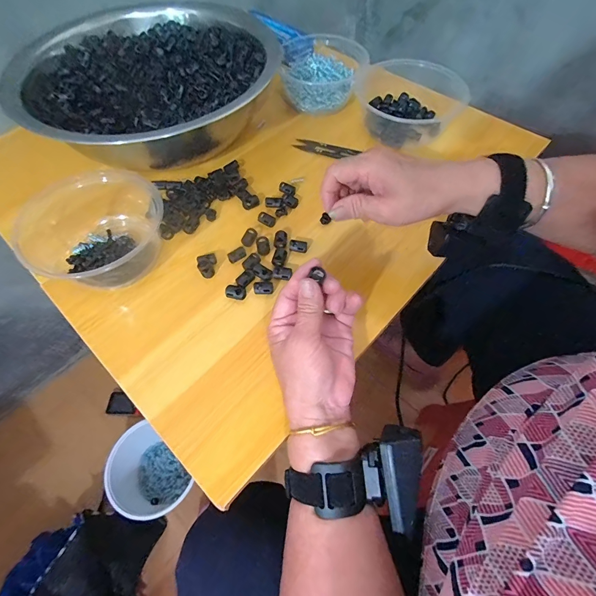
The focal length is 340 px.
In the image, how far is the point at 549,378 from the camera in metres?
0.288

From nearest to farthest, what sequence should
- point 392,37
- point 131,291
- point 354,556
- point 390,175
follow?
point 354,556
point 390,175
point 131,291
point 392,37

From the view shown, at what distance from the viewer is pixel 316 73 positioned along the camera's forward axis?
19.67 inches

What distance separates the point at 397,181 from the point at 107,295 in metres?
0.302

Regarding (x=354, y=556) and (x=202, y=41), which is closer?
(x=354, y=556)

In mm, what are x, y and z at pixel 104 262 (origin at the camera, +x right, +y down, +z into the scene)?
(-204, -38, 356)

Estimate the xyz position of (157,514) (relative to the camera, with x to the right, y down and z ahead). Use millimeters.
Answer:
(-247, 382, 593)

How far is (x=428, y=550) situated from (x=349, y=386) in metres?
0.144

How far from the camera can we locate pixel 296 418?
25.7 centimetres

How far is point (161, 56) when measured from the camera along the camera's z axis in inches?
19.34

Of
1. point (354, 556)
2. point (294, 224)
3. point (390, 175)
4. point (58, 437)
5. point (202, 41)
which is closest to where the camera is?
point (354, 556)

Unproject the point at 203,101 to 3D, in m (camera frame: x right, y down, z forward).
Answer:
(-0.130, -0.269, 0.461)

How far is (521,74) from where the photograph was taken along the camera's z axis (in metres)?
0.748

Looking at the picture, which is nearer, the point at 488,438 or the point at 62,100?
the point at 488,438

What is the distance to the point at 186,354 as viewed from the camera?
1.035 ft

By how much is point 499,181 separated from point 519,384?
0.180 metres

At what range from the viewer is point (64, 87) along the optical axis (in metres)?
0.440

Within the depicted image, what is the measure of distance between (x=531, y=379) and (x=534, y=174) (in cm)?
17.7

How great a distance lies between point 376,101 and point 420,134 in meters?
0.086

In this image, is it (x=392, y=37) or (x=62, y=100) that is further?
(x=392, y=37)

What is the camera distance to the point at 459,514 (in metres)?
0.259

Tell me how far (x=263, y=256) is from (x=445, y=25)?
804 mm

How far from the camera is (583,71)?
2.198ft
